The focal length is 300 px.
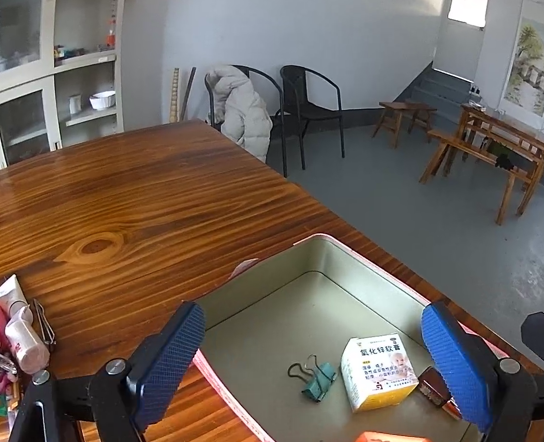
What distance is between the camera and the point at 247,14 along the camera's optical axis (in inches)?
68.16

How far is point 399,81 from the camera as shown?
315.2 centimetres

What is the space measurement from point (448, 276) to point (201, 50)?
2.058 metres

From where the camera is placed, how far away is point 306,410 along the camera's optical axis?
0.203m

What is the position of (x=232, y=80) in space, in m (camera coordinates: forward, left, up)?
(1.653, 0.257, 0.844)

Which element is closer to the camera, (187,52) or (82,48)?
(82,48)

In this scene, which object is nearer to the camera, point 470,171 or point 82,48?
point 82,48

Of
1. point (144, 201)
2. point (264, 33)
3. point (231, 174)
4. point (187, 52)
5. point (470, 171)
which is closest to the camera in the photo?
point (144, 201)

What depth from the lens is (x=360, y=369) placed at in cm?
19.4

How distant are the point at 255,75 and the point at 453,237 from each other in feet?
5.955

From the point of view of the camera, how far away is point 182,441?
6.80 inches

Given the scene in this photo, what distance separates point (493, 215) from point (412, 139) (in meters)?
1.563

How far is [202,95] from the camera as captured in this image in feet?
6.219

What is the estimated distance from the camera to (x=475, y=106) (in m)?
2.153

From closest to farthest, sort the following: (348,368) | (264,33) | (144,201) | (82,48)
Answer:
(348,368)
(144,201)
(82,48)
(264,33)

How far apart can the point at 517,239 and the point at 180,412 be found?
8.143 ft

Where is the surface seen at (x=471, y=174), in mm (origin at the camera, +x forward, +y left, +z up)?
(2633, -2116, 507)

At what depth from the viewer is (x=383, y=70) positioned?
2873 millimetres

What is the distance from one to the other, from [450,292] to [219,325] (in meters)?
1.424

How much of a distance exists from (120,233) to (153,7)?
1.702 metres

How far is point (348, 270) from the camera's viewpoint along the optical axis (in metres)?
0.295

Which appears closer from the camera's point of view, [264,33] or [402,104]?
[264,33]

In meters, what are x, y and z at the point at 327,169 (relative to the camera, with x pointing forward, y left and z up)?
(2.219, -0.416, 0.397)
